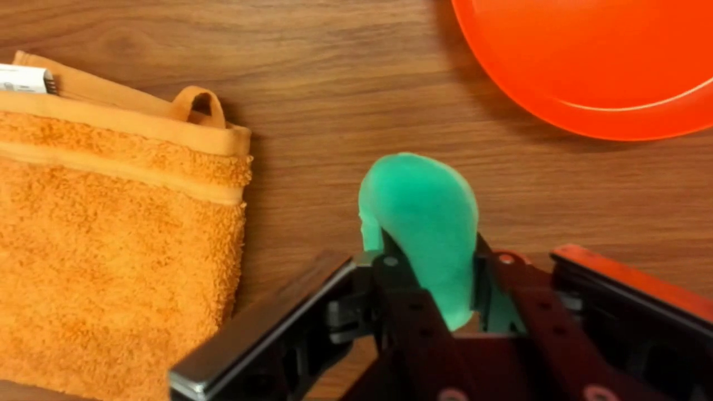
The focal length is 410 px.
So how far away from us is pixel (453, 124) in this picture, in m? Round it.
0.22 meters
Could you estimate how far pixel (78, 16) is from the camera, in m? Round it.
0.22 meters
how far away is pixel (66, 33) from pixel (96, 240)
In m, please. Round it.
0.11 meters
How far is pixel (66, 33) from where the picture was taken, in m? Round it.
0.22 meters
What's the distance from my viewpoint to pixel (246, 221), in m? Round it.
0.24 meters
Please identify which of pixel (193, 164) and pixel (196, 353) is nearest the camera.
pixel (196, 353)
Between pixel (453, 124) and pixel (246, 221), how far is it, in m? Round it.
0.13 meters
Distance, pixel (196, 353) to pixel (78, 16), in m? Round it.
0.22 meters
